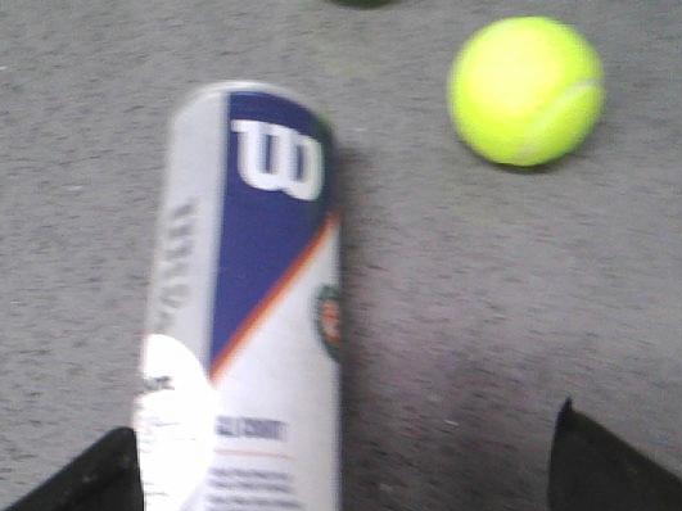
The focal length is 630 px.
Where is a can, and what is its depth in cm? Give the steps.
Position in the image: (251, 372)
Endpoints: (142, 347), (334, 353)
Span in the image = √((334 - 142)² + (353 - 347)²) = 192 px
Physical span ≈ 7.1 cm
Depth = focal length · physical span / span in the image = 630 · 7.1 / 192 = 23.3 cm
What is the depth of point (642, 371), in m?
0.287
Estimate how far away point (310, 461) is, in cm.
21.6
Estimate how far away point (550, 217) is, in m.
0.320
